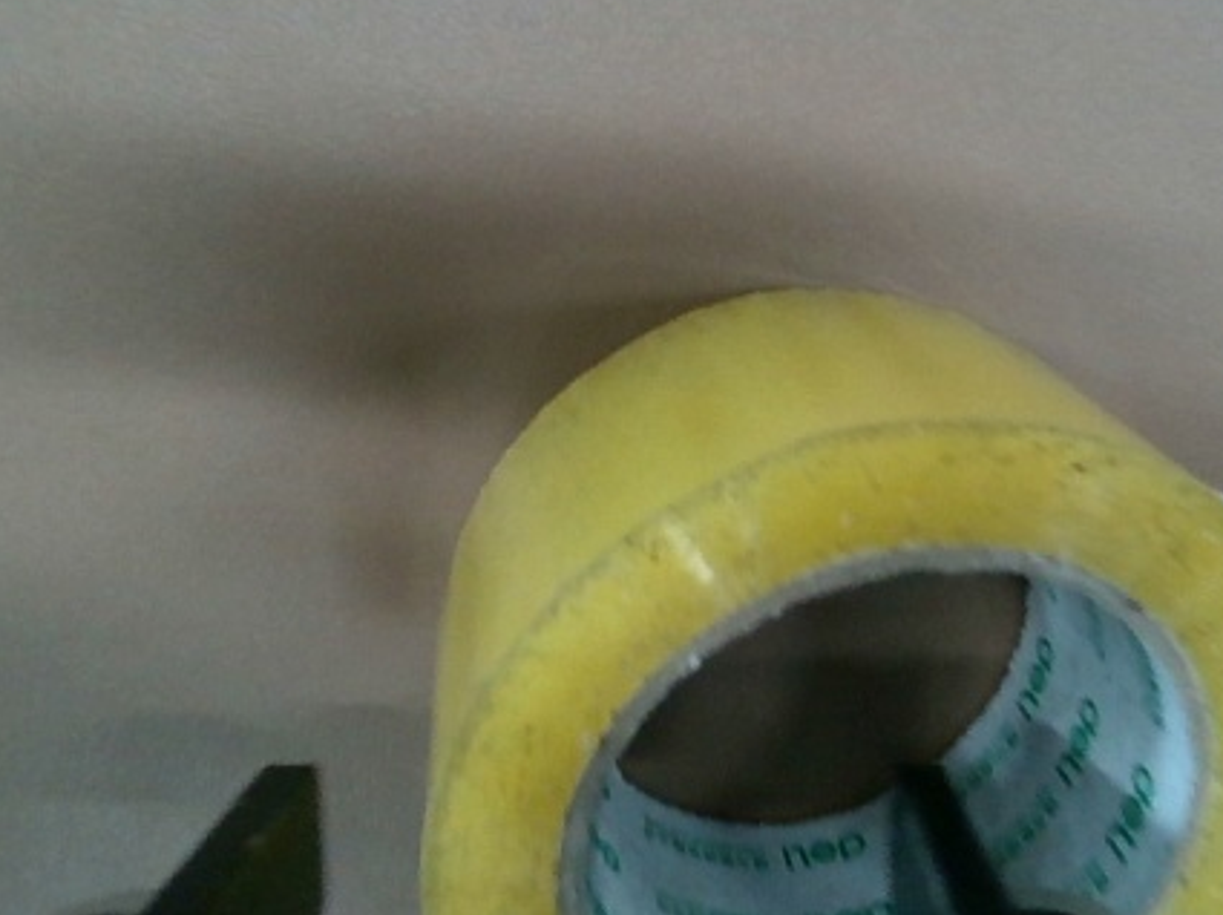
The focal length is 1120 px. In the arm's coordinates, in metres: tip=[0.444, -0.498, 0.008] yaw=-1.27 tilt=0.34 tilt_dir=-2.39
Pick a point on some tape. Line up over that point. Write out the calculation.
Tape: pixel (792, 456)
Where the gripper would land: (606, 802)
Offset right in the picture ~ 0.019 m
Offset up in the picture ~ 0.071 m
Picture right, in the arm's axes = (cos(yaw), sin(yaw)) = (cos(-1.27), sin(-1.27)) = (0.296, -0.955)
Picture up, in the arm's axes = (-sin(yaw), cos(yaw)) = (0.955, 0.296)
Move = offset right * picture right + offset up * picture up = 0.019 * (0.296, -0.955) + 0.071 * (0.955, 0.296) = (0.073, 0.003) m
Target = tip + move = (0.444, -0.498) + (0.073, 0.003) = (0.517, -0.495) m
Distance to move = sqrt(0.073**2 + 0.003**2) = 0.073 m
Lined up before moving (within 0.02 m)? 0.073 >= 0.02, so no
